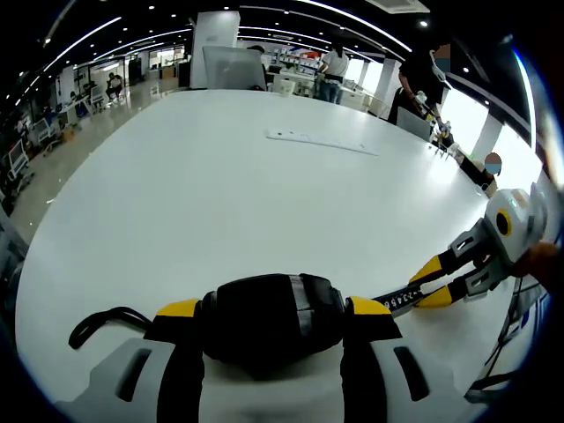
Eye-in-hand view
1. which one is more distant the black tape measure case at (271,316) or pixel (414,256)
Probably pixel (414,256).
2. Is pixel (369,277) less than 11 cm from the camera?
No.
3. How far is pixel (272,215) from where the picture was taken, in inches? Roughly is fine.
That's 9 in.
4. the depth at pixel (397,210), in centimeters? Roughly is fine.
It's about 28 cm away.
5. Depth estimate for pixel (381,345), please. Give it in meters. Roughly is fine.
About 0.05 m.
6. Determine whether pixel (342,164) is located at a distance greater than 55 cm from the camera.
No.
